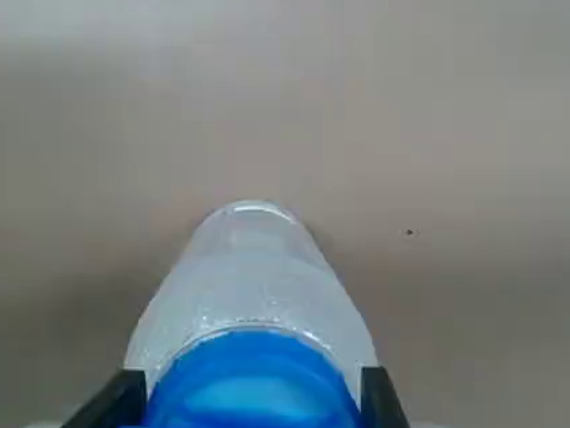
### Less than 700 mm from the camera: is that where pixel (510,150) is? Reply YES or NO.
YES

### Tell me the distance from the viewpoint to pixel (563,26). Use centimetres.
34.6 cm

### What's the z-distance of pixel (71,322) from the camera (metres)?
0.382 m

